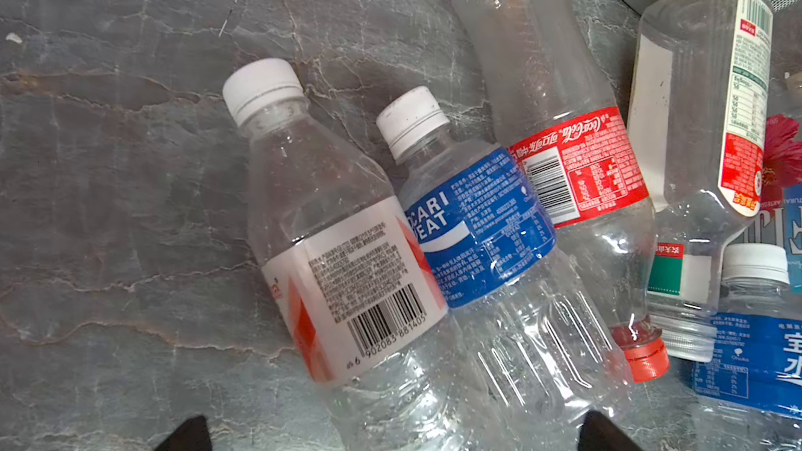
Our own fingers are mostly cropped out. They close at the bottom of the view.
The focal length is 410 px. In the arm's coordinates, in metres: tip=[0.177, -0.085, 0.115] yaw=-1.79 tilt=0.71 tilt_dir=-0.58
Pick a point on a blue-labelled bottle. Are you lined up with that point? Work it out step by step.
Blue-labelled bottle: at (769, 410)
Going straight down, the gripper lands at: (345, 389)
Gap right in the picture ≈ 0.229 m
Gap up in the picture ≈ -0.027 m
Picture right, in the arm's axes = (cos(yaw), sin(yaw)) = (cos(-1.79), sin(-1.79)) = (-0.217, -0.976)
Picture up, in the arm's axes = (-sin(yaw), cos(yaw)) = (0.976, -0.217)
Move = gap right × picture right + gap up × picture up = 0.229 × (-0.217, -0.976) + (-0.027) × (0.976, -0.217) = (-0.076, -0.218) m
New position = tip + move = (0.177, -0.085) + (-0.076, -0.218) = (0.101, -0.303) m
Length of the move = √((-0.076)² + (-0.218)²) = 0.231 m
Lined up (within 0.02 m)? 0.231 ≥ 0.02, so no
